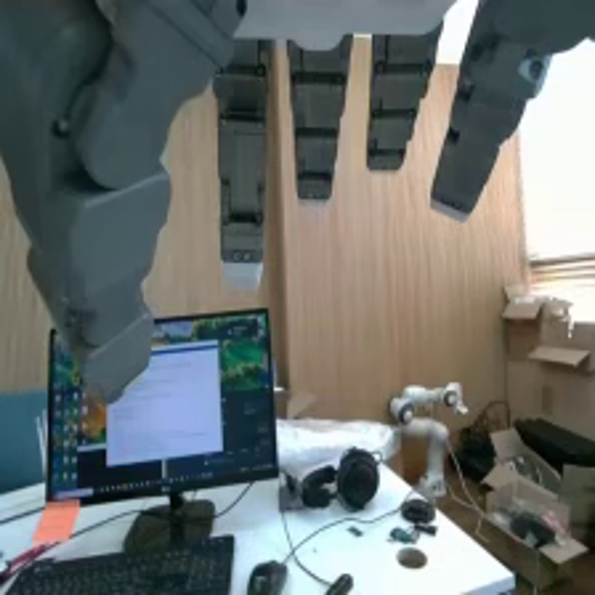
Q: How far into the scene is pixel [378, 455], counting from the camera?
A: 106 cm
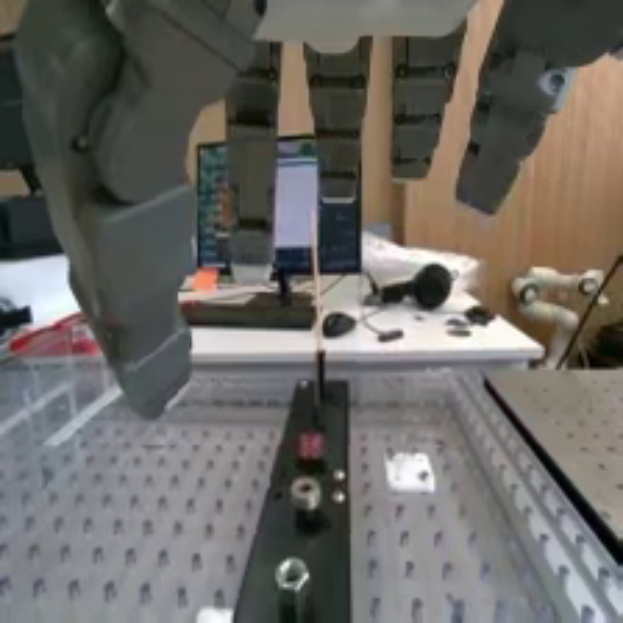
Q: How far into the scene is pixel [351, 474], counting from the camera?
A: 35 cm
